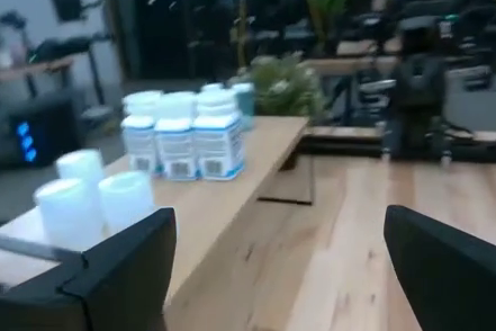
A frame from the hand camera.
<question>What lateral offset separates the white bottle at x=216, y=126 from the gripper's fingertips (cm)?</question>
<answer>It comes to 3.9 cm to the left.</answer>
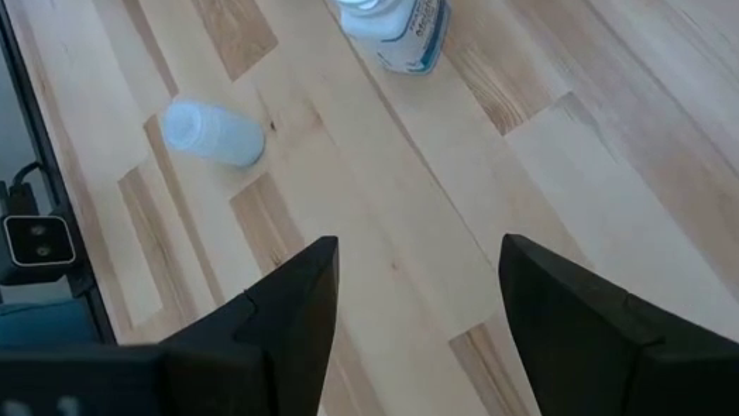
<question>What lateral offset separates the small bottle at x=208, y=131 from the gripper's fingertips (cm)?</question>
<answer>It comes to 11.3 cm to the left.</answer>
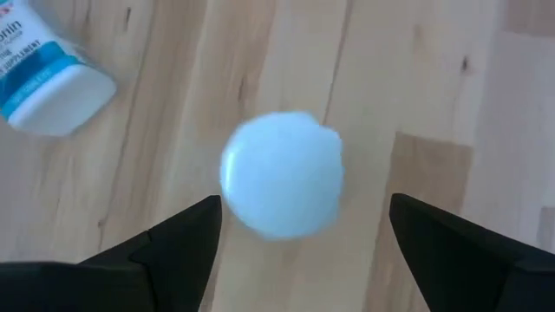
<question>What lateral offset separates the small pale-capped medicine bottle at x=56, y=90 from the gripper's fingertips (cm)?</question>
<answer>It comes to 12.5 cm to the left.</answer>
